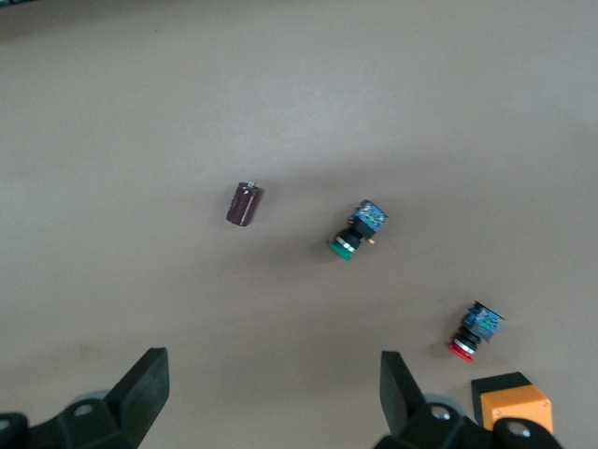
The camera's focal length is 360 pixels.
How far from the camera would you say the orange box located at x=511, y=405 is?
around 47.6 centimeters
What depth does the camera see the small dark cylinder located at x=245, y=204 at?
around 45.9 centimeters
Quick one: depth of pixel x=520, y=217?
around 48.7 centimeters
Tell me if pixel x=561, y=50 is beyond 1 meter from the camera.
no
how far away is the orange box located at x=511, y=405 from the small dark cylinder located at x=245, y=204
around 44.0 centimeters
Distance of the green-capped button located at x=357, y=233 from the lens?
around 46.9 centimeters
